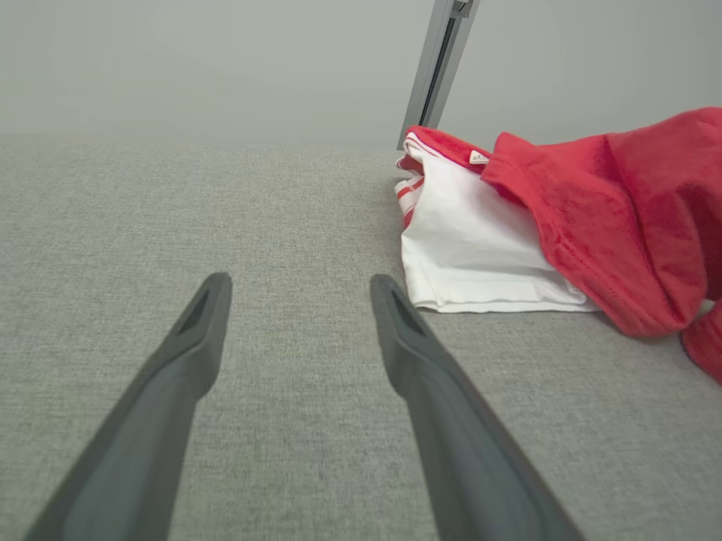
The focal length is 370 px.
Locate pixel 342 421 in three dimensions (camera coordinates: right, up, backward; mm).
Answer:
(-7, -60, -150)

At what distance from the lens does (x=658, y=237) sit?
0.205 meters

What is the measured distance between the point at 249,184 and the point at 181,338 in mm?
224

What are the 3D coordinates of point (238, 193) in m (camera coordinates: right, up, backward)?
(-0.090, 0.058, -0.266)

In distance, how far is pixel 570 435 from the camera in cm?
16.7

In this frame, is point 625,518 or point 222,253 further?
point 222,253

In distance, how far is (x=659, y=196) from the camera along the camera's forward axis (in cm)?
19.8

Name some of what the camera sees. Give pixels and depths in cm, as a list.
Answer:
- garment (584, 218): 21.5 cm

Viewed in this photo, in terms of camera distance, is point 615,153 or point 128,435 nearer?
point 128,435

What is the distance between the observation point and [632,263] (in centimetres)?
21.2

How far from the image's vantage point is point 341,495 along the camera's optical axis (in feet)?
0.432

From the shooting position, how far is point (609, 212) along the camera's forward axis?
0.213 m

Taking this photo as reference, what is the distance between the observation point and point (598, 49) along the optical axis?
644 millimetres

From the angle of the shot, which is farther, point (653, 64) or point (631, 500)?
point (653, 64)

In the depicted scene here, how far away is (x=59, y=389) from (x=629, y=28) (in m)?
0.871

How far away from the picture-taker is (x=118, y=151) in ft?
0.999

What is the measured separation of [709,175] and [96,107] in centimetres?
77.0

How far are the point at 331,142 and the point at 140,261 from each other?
550 millimetres
